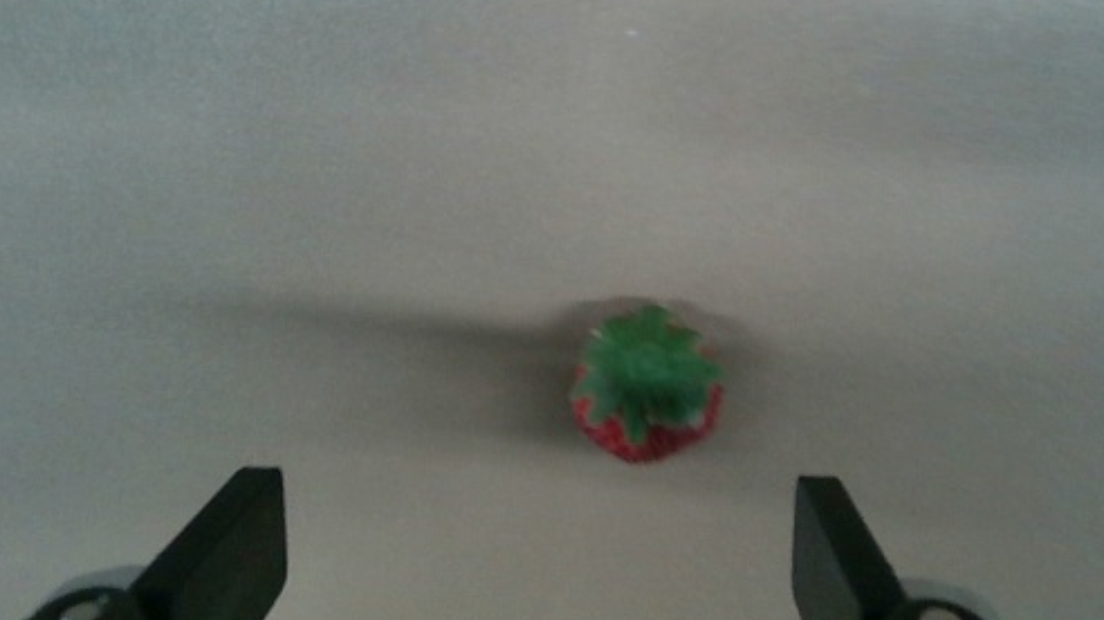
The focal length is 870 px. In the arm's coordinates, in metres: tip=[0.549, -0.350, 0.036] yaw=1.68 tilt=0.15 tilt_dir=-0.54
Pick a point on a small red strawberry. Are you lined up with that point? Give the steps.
Small red strawberry: at (645, 396)
Where the gripper would land: (565, 427)
Error right in the picture ≈ 0.020 m
Error up in the picture ≈ 0.013 m
Picture right, in the arm's axes = (cos(yaw), sin(yaw)) = (cos(1.68), sin(1.68)) = (-0.109, 0.994)
Picture up, in the arm's axes = (-sin(yaw), cos(yaw)) = (-0.994, -0.109)
Move = error right * picture right + error up * picture up = 0.020 * (-0.109, 0.994) + 0.013 * (-0.994, -0.109) = (-0.015, 0.018) m
Goal = tip + move = (0.549, -0.350) + (-0.015, 0.018) = (0.534, -0.332) m
Distance to move = sqrt((-0.015)^2 + 0.018^2) = 0.023 m
Lined up (within 0.02 m)? 0.023 >= 0.02, so no
